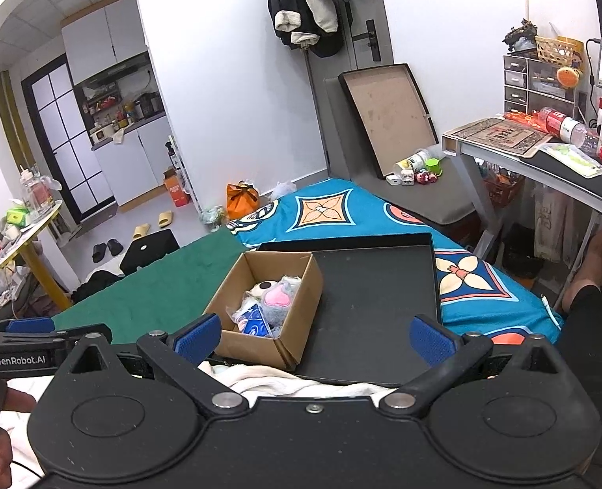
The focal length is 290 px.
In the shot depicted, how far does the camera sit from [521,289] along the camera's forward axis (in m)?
0.439

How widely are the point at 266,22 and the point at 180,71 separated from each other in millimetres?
578

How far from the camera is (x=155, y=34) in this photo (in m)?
1.127

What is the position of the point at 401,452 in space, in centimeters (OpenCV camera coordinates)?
(1.7, 3.7, 4.0)

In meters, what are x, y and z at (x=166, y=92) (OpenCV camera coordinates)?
(-0.745, -0.834, 1.337)

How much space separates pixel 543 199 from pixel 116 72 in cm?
317.5

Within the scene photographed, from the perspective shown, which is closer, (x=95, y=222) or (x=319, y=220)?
(x=319, y=220)

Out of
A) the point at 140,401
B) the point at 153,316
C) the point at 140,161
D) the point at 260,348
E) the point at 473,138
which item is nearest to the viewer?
the point at 140,401

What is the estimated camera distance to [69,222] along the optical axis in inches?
100.86

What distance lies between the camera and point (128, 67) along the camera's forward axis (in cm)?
203.1

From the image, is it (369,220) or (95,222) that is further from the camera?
(95,222)

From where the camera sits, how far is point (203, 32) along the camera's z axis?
1.239m

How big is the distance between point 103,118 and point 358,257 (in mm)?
3041

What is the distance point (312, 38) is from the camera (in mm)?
1154

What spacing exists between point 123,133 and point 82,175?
87.3 cm

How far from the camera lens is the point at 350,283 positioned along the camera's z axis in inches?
22.42

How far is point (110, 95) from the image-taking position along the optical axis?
2.245 m

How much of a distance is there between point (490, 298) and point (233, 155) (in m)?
1.591

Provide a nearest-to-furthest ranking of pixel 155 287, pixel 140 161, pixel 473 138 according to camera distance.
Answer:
pixel 473 138
pixel 155 287
pixel 140 161

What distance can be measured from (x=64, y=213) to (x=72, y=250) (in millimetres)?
655

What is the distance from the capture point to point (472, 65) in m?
0.718

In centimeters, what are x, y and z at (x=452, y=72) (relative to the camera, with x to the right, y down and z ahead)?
(53.2, -61.6, 81.4)

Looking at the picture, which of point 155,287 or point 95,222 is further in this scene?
point 95,222
